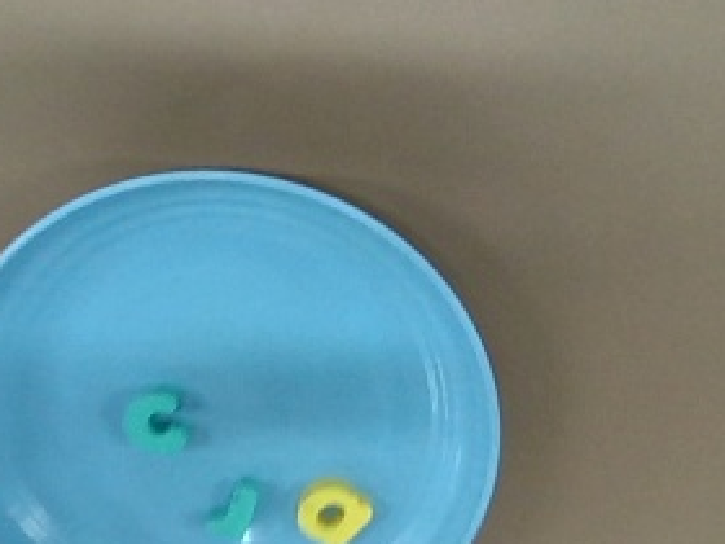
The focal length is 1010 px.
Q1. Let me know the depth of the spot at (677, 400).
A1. 37.6 cm.

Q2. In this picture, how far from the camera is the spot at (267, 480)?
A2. 37.7 cm.

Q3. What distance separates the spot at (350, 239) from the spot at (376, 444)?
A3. 8.2 cm.

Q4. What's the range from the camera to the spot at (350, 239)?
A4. 34.1 cm.

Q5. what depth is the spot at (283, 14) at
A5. 32.6 cm.

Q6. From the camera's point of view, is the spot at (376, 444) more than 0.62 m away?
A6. No.

